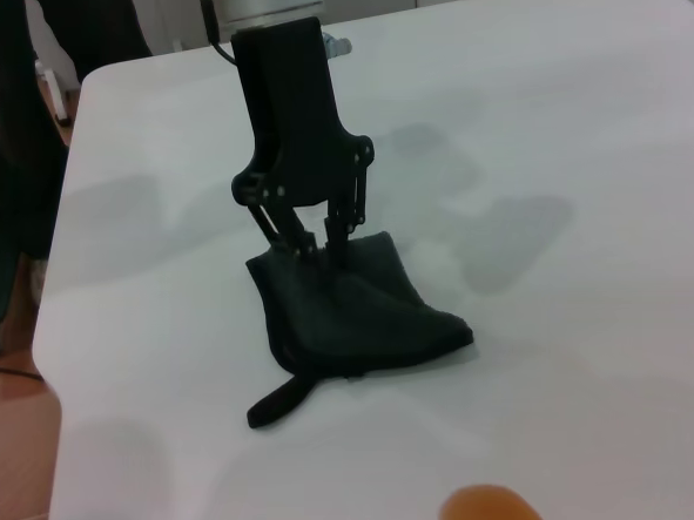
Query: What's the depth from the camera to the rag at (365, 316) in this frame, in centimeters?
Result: Around 41.5cm.
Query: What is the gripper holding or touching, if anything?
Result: A dark folded cloth.
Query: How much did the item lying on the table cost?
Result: Can't tell from the photo.
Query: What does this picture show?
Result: A black robotic gripper reaches down to a dark folded cloth on a white tabletop, with part of a rounded orange object at the bottom edge.
